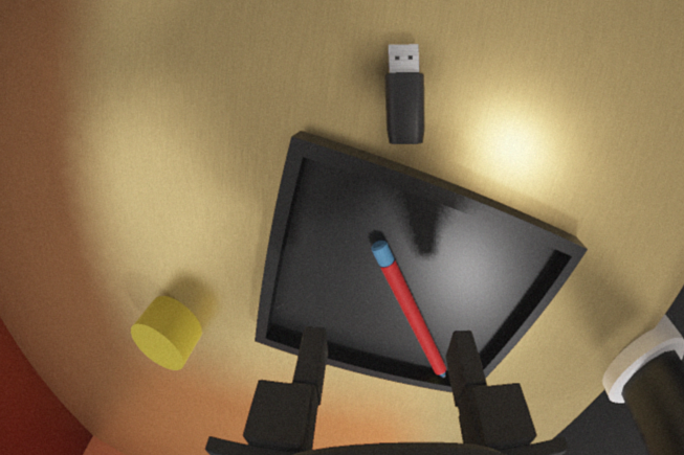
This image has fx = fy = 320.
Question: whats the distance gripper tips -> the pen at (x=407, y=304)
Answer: about 3.7 cm

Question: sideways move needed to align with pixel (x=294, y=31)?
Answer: 4.0 cm left

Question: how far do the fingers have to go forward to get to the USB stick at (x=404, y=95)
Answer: about 3.8 cm

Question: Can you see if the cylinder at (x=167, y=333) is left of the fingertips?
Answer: yes

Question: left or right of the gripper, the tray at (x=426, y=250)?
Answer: right

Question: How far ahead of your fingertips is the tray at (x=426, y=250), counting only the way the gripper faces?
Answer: about 4.3 cm

